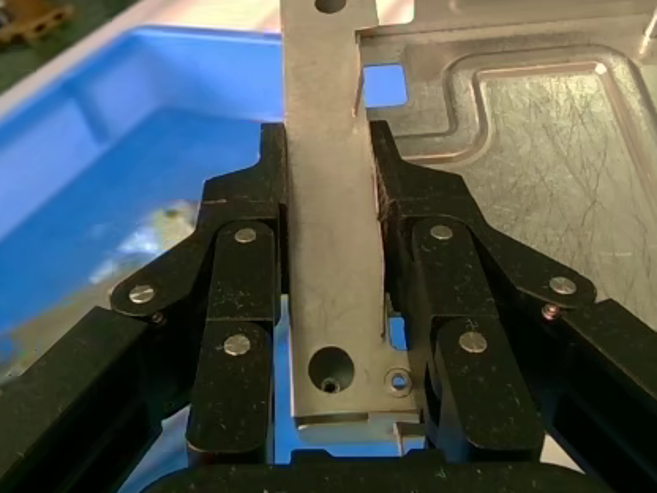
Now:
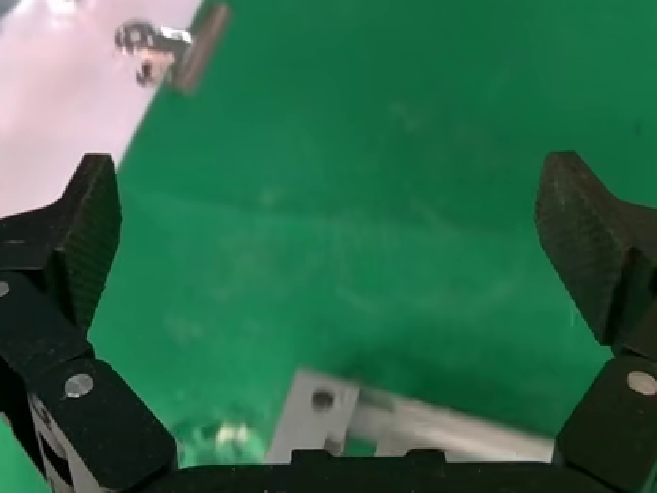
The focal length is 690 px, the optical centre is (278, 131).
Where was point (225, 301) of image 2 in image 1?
out of view
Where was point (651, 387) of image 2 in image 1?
on the gripper
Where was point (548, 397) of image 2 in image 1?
out of view
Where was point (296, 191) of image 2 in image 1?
out of view
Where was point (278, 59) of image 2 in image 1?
out of view
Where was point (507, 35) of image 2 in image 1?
out of view
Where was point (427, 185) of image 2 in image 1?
out of view
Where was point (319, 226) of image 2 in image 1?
out of view
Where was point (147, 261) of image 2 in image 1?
out of view
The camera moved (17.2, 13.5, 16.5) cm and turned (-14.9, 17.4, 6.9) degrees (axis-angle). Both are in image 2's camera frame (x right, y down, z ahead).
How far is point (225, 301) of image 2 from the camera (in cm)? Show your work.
Match in image 1: out of view, so can't triangulate
Estimated depth ≈ 29.8 cm
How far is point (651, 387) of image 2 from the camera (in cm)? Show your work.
Match in image 1: it moves with the camera, so can't triangulate
Estimated depth ≈ 8.7 cm
